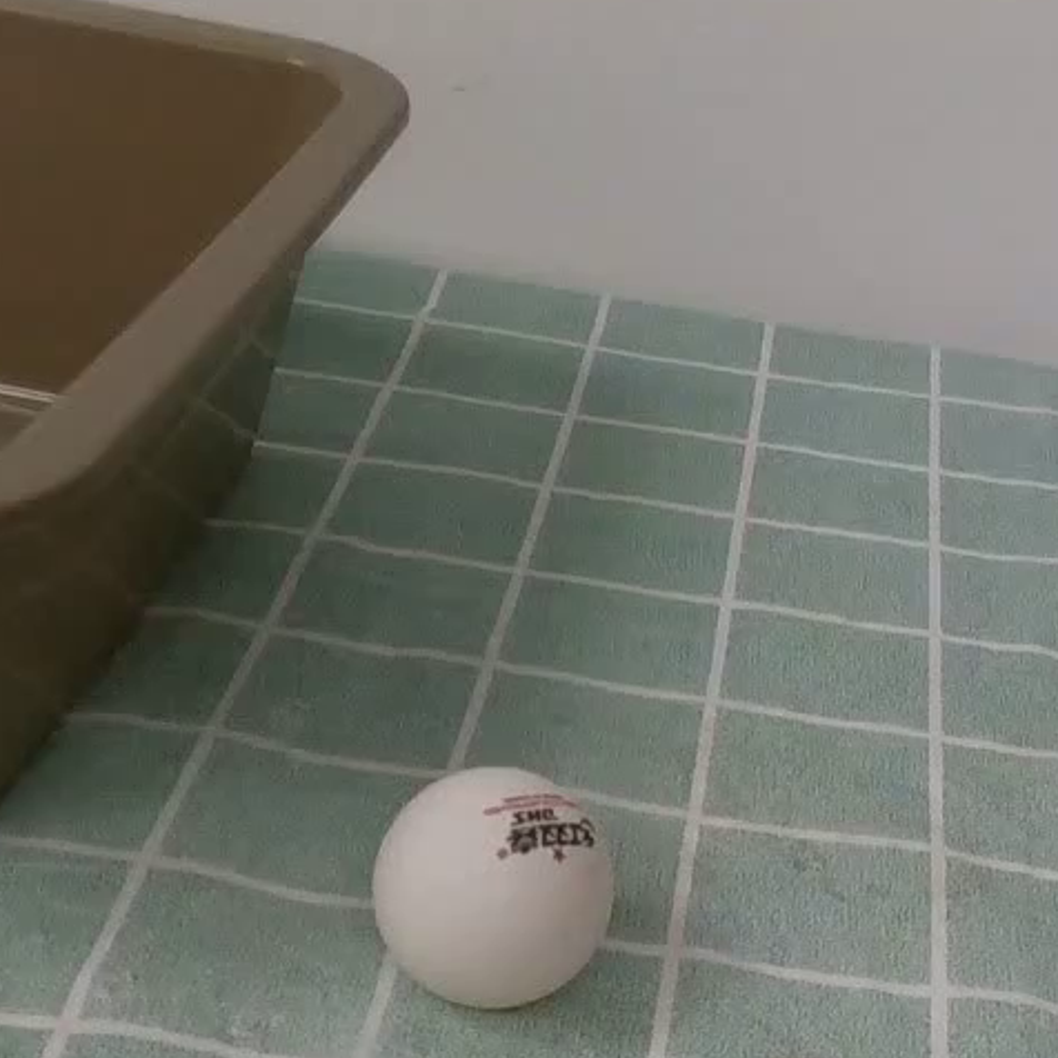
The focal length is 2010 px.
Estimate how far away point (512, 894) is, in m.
0.322
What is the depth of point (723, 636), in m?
0.452
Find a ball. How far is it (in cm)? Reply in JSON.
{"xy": [492, 879], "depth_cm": 32.2}
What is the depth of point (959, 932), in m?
0.377
